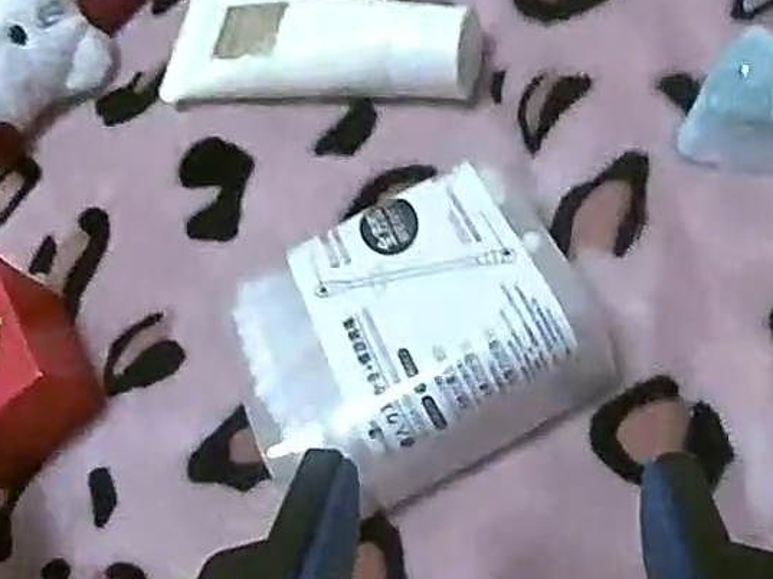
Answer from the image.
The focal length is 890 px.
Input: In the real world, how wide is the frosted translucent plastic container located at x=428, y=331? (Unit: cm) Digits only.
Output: 7.8
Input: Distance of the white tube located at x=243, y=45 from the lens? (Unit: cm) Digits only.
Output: 27.1
